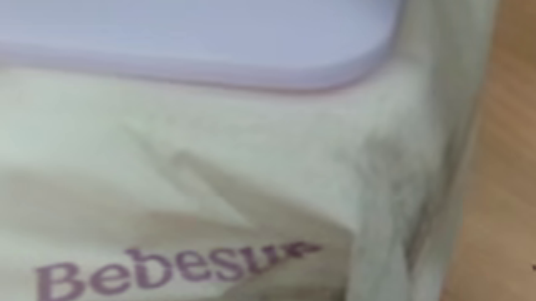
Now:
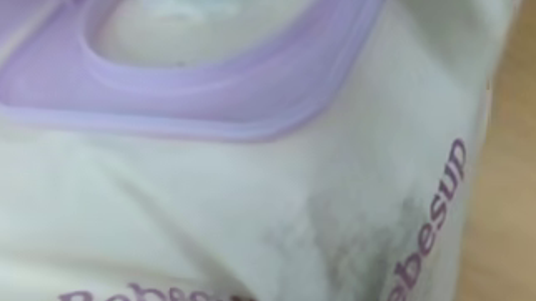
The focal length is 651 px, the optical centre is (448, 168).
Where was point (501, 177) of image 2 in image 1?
[469, 192]
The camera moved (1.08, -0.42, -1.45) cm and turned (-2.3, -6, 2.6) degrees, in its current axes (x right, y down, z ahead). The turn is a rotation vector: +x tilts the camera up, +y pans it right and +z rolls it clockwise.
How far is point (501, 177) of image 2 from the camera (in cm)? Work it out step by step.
In image 1: (469, 192)
Lens distortion: small
With the camera's turn undone = (469, 192) rotated by (2.3, 6, -2.6) degrees = (538, 163)
Disparity in x = 538 - 501 = 37 px
Pixels from centre = 538 - 448 = 90 px
Depth = (focal length * move right - pixels from centre * move ahead) / disparity = (651 * 1.08 - 90 * (-1.45)) / 37 = (703.08 - (-130.5)) / 37 = 833.58 / 37 = 22.5 cm
